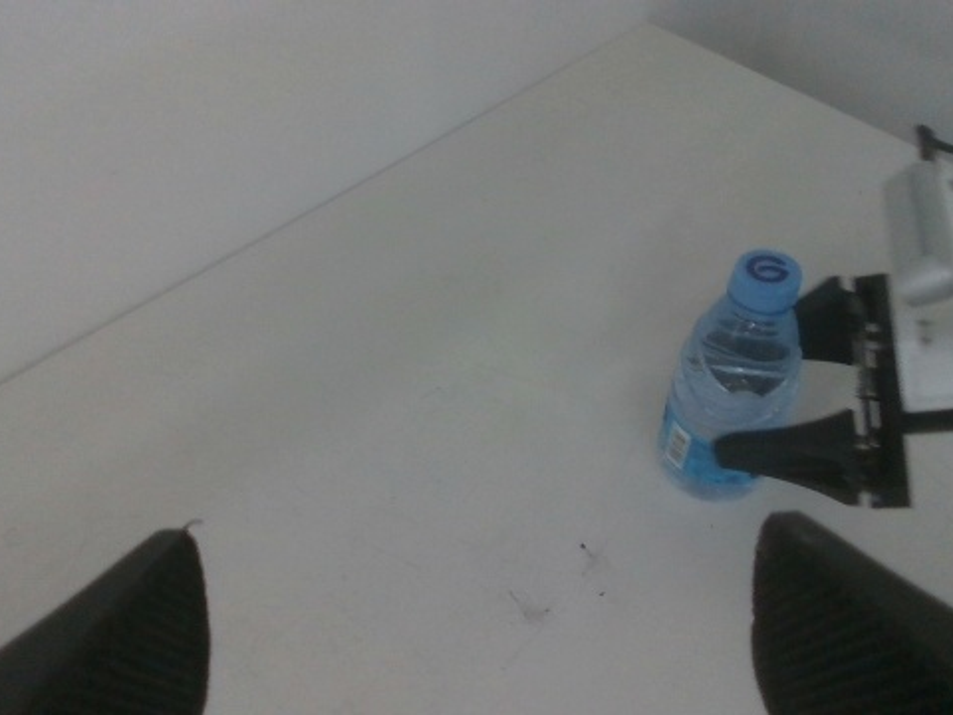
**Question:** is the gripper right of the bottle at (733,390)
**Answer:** No

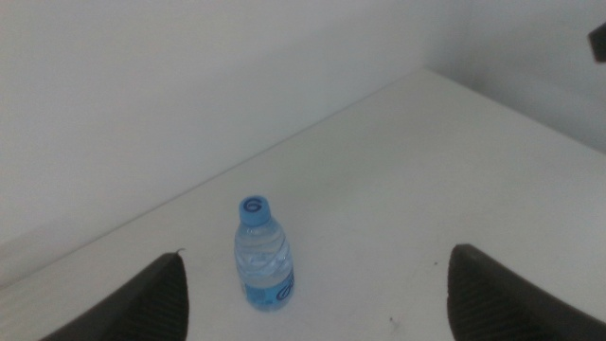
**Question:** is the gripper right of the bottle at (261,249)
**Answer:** Yes

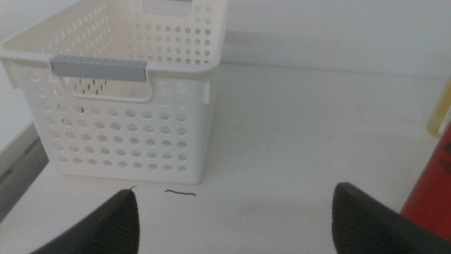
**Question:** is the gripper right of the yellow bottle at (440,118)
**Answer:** No

